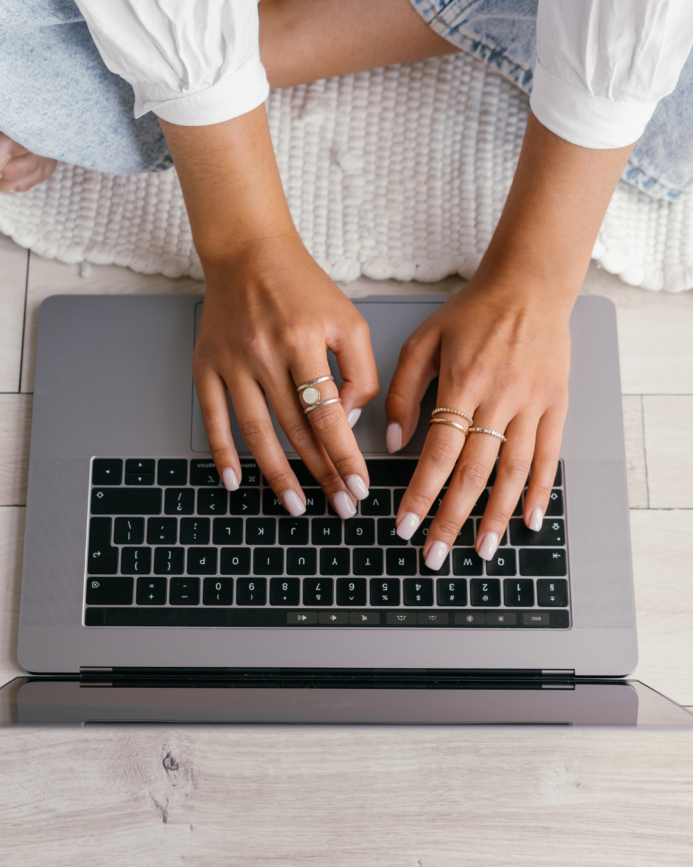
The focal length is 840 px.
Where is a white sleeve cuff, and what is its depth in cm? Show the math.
Location: (206, 99)
Edge pixels: (135, 112), (269, 86)
Apparent size = sqrt((269 - 135)^2 + (112 - 86)^2) = 136 px
True size ≈ 7.3 cm
Depth = focal length * true size / apparent size = 840 * 7.3 / 136 = 45.1 cm
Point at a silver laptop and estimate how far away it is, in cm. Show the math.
Location: (313, 569)
Edge pixels: (31, 490), (629, 569)
Apparent size = sqrt((629 - 31)^2 + (569 - 490)^2) = 603 px
True size ≈ 35.1 cm
Depth = focal length * true size / apparent size = 840 * 35.1 / 603 = 48.9 cm
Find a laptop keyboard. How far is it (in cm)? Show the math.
Location: (302, 557)
Edge pixels: (88, 540), (566, 578)
Apparent size = sqrt((566 - 88)^2 + (578 - 540)^2) = 480 px
True size ≈ 27.8 cm
Depth = focal length * true size / apparent size = 840 * 27.8 / 480 = 48.6 cm
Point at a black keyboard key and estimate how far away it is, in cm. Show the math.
Location: (126, 501)
Edge pixels: (92, 501), (160, 501)
Apparent size = 160 - 92 = 68 px
True size ≈ 4.0 cm
Depth = focal length * true size / apparent size = 840 * 4.0 / 68 = 49.4 cm
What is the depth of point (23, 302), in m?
0.550
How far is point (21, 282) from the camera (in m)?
0.553
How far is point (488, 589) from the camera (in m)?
0.484
